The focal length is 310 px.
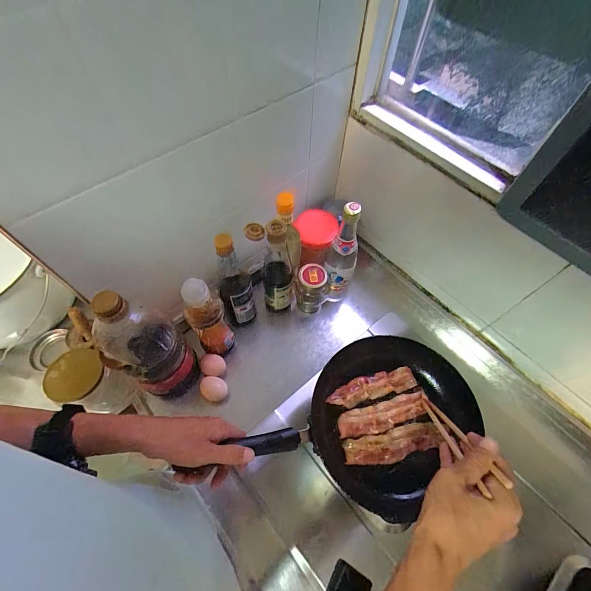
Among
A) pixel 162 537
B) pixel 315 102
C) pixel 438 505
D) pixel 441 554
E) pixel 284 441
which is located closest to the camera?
pixel 441 554

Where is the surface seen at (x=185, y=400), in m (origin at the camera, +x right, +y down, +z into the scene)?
(-0.212, 0.203, 0.600)

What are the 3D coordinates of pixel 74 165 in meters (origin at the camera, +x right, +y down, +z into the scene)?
(-0.249, -0.147, 0.349)

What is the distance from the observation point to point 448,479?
30.2 cm

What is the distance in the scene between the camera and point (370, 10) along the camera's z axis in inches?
18.43

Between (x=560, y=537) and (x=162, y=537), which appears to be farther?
(x=560, y=537)

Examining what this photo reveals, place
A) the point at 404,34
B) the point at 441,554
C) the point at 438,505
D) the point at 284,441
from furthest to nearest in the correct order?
the point at 404,34
the point at 284,441
the point at 438,505
the point at 441,554

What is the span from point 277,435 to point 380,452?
0.583 ft

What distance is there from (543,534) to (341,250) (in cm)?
69.9

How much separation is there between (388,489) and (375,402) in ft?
0.418

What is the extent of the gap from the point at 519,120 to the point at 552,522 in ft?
2.497

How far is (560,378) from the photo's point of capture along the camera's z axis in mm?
553

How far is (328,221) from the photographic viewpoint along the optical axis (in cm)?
71.4

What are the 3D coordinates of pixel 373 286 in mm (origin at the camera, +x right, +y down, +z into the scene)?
(189, -23, 756)

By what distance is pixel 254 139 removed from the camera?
47.5cm

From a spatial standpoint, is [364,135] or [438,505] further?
[364,135]

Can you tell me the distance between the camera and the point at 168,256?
1.684 feet

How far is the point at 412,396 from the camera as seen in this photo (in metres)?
0.540

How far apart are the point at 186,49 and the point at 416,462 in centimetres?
57.4

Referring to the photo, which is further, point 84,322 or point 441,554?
point 84,322

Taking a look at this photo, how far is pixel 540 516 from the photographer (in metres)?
0.639

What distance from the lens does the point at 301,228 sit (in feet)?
2.412

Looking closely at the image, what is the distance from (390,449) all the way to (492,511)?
9.05 inches
